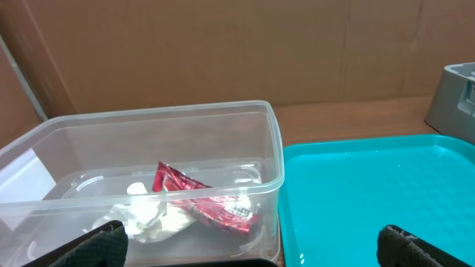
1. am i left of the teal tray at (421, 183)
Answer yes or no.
Yes.
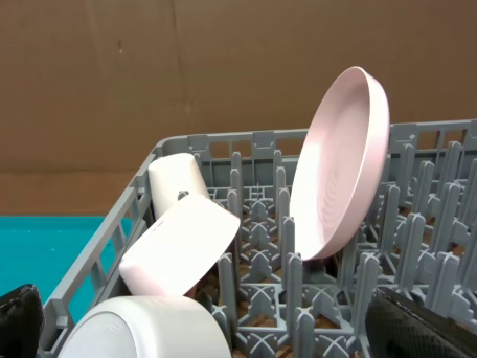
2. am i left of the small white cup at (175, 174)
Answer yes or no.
No.
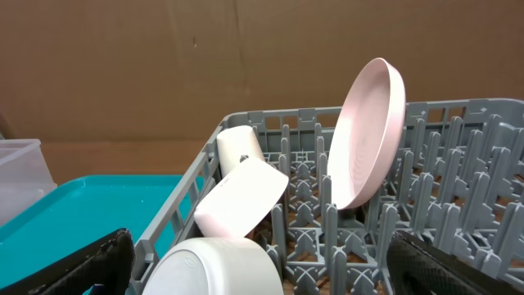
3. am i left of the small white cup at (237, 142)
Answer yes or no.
No.
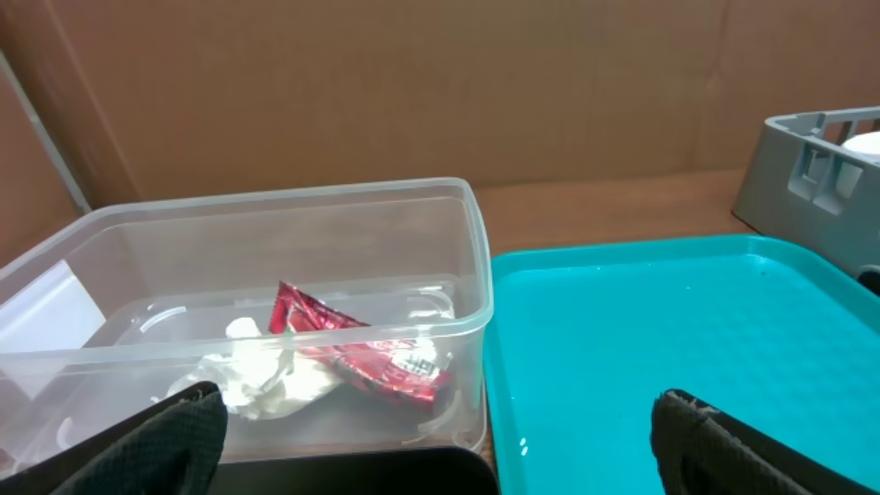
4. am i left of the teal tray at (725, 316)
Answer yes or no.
Yes.
